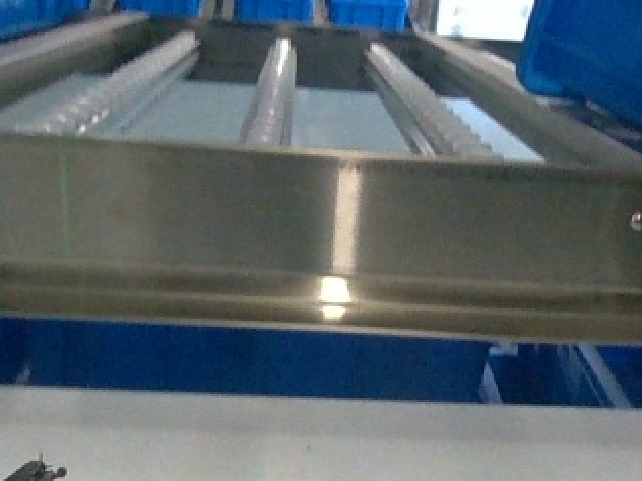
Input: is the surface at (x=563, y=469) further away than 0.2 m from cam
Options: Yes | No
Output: Yes
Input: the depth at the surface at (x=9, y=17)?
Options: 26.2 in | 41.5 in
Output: 41.5 in
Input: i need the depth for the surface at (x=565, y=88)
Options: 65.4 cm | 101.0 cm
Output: 65.4 cm
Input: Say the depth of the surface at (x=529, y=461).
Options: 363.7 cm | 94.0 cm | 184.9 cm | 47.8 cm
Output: 47.8 cm
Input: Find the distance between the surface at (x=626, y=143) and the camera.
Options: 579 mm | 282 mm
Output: 579 mm
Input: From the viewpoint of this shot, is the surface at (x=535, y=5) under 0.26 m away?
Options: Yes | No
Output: No
